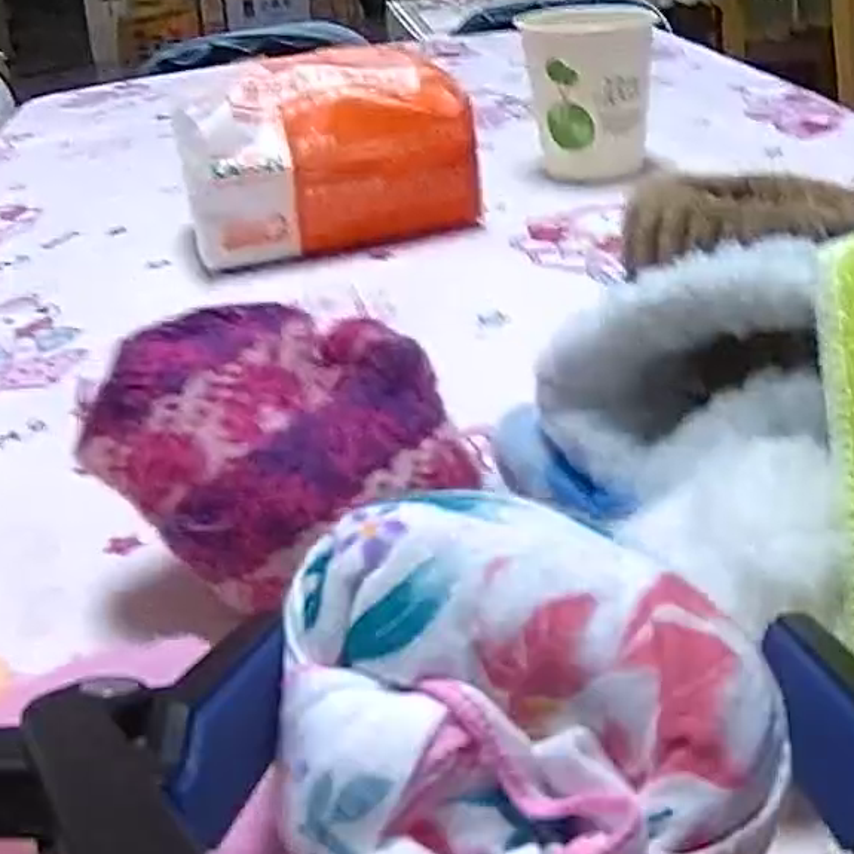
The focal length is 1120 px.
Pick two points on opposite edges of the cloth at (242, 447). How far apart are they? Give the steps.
Physical size ≈ 7.2 cm
Opposite edges: (140, 511), (411, 343)
Size in the image = √((411 − 140)² + (511 − 343)²) = 319 px
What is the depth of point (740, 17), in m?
2.185
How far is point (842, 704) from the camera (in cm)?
11.0
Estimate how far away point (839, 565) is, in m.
0.174
